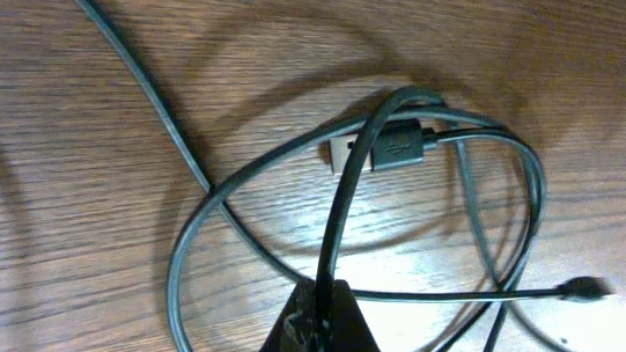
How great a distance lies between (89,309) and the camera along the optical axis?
0.367 feet

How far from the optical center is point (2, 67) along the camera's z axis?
82 mm

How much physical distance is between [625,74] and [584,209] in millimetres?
72

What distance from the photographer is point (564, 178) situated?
0.579ft

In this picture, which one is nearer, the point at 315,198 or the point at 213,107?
the point at 213,107

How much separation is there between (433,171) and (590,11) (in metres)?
0.09

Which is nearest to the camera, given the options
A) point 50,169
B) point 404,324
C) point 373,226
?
point 50,169

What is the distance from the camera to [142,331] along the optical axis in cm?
12.1

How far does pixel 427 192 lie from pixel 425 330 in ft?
0.25

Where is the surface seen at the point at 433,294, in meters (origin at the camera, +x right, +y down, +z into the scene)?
(0.055, 0.054, 0.170)

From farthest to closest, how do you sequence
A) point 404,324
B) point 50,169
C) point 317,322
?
point 404,324 > point 50,169 > point 317,322

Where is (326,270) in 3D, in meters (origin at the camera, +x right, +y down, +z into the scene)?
(0.003, 0.023, 0.091)

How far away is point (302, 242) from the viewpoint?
0.13 metres

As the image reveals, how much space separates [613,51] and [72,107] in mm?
202

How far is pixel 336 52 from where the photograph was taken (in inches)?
4.28

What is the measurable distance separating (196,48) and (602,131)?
7.36 inches

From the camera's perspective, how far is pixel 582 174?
7.11 inches

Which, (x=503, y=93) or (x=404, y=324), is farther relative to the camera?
(x=404, y=324)

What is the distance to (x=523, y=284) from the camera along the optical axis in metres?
0.20

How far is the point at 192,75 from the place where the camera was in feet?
0.32

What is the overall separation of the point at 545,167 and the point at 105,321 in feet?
0.60

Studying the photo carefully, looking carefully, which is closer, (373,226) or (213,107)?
(213,107)

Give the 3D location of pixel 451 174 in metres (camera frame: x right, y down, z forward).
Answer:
(0.055, -0.001, 0.146)
